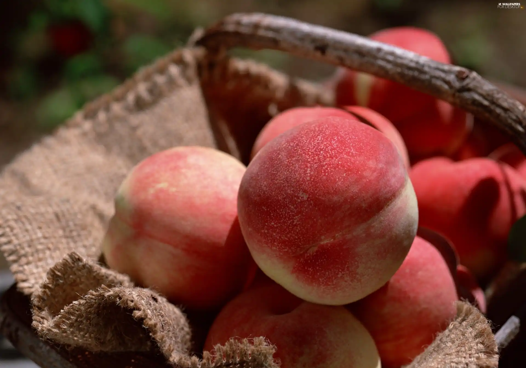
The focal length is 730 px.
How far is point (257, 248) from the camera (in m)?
0.296
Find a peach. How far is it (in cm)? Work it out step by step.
Pixel: (328, 210)
Endpoints: (320, 120), (337, 303)
Apparent span = √((337 - 320)² + (303 - 120)²) = 184 px
Real span ≈ 7.2 cm
Depth = focal length · real span / apparent span = 730 · 7.2 / 184 = 28.6 cm
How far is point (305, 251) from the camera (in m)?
0.286
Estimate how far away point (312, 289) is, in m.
0.290
